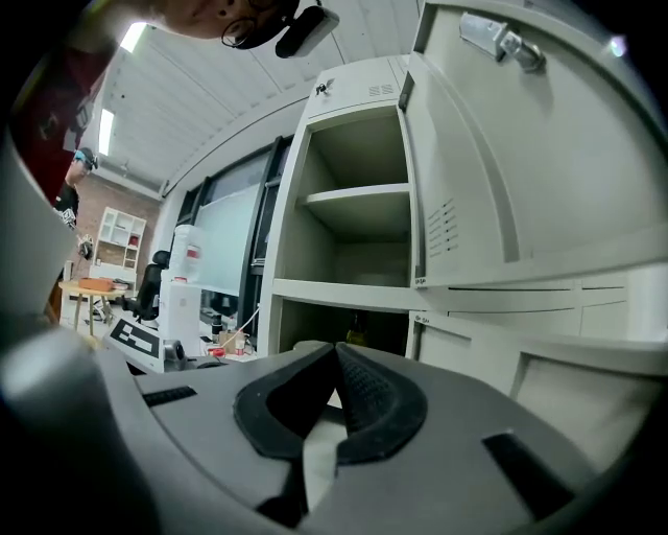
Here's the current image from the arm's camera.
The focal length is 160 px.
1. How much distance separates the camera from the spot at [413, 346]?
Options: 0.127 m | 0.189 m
0.189 m
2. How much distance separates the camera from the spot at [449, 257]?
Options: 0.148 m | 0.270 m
0.148 m
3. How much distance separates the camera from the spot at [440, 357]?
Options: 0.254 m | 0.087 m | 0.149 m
0.149 m
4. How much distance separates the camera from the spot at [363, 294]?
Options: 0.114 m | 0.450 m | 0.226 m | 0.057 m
0.226 m
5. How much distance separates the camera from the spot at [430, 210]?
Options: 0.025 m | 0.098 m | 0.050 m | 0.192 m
0.192 m
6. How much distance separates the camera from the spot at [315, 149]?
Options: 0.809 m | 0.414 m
0.414 m
